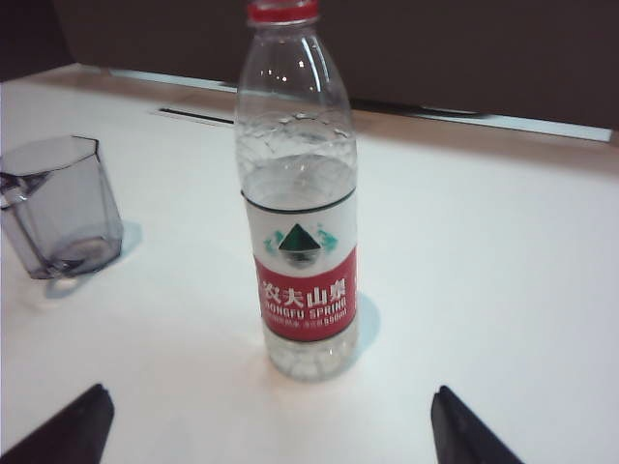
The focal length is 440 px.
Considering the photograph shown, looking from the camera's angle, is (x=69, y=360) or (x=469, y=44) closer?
(x=69, y=360)

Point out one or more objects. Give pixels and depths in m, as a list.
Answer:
- bottle (300, 193): 0.211 m
- mug (58, 208): 0.343 m
- table (484, 242): 0.408 m

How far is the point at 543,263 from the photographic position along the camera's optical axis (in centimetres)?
37.8

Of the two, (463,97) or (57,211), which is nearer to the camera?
(57,211)

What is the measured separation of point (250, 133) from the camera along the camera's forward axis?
20.5cm

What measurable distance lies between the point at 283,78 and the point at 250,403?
0.635ft

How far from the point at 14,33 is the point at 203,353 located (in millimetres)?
1083

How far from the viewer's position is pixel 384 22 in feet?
2.070

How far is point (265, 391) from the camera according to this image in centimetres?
28.1

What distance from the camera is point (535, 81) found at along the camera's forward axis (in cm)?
57.2

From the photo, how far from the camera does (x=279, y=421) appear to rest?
26.2 cm

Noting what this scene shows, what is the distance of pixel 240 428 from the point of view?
259 mm

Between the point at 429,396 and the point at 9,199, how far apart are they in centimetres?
32.2

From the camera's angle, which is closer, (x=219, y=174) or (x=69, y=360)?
(x=69, y=360)

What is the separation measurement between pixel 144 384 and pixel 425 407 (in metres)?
0.180

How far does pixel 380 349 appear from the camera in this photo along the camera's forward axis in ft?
1.003

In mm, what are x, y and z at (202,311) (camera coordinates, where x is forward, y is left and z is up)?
(345, 88, -64)

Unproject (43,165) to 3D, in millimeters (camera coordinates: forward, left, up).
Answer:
(389, 239, 57)
